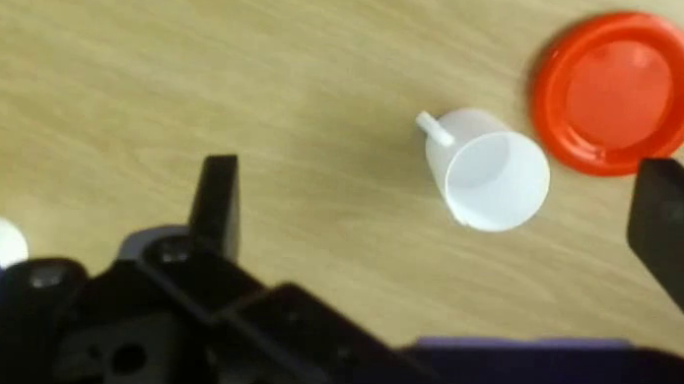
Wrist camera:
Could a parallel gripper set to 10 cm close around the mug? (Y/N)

Y.

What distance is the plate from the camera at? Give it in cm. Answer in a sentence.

From the lens, the plate is about 56.9 cm away.

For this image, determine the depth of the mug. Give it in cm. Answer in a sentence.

From the lens, the mug is about 50.6 cm away.

